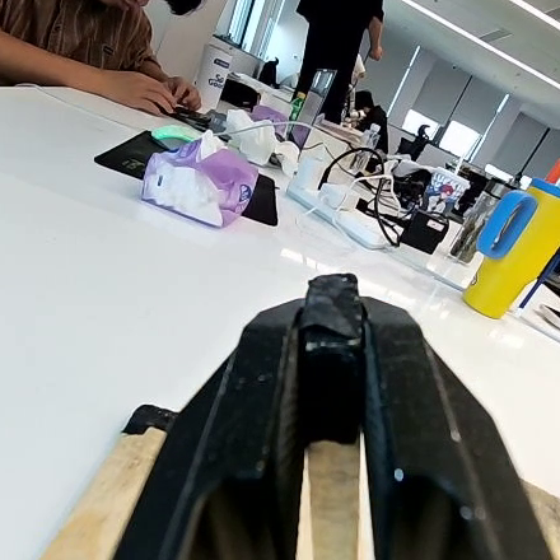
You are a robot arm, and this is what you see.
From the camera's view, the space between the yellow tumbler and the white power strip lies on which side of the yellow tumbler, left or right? left
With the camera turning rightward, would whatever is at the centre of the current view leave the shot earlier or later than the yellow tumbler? earlier
